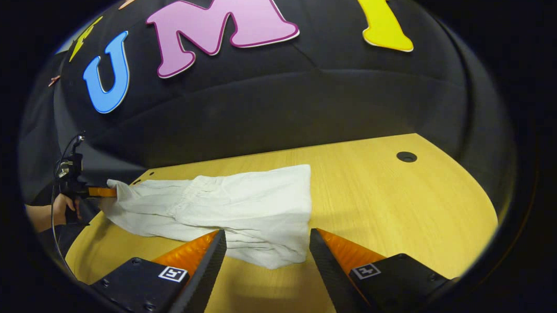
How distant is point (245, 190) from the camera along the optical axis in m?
0.321

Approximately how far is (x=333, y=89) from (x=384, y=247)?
0.370 meters

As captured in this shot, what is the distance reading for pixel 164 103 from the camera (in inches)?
14.64

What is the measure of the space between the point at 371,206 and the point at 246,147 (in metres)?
0.369

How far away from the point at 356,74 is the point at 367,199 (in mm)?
317

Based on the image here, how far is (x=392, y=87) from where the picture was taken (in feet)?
1.086

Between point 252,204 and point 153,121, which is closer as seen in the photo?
point 252,204

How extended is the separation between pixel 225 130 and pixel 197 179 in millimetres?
170

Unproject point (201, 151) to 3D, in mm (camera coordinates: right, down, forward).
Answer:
(-247, -18, 495)

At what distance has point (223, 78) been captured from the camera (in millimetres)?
341

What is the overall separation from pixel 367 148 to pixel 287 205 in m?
0.281

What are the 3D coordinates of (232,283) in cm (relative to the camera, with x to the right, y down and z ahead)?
(-5.3, 18.3, 14.6)

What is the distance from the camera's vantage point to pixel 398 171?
0.280 metres

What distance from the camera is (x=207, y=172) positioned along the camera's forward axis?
462 mm

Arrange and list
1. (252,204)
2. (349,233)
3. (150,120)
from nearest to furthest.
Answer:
(349,233) < (252,204) < (150,120)

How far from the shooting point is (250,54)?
1.004ft

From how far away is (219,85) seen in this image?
0.351 metres

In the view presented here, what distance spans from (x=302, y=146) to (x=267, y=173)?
0.533 feet

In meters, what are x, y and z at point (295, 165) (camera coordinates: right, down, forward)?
(0.039, 0.024, 0.373)

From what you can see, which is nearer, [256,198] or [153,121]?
[256,198]

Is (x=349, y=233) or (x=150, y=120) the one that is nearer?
(x=349, y=233)

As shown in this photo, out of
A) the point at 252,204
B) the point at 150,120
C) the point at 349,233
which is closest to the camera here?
the point at 349,233

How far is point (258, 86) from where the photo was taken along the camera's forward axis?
35.6 cm
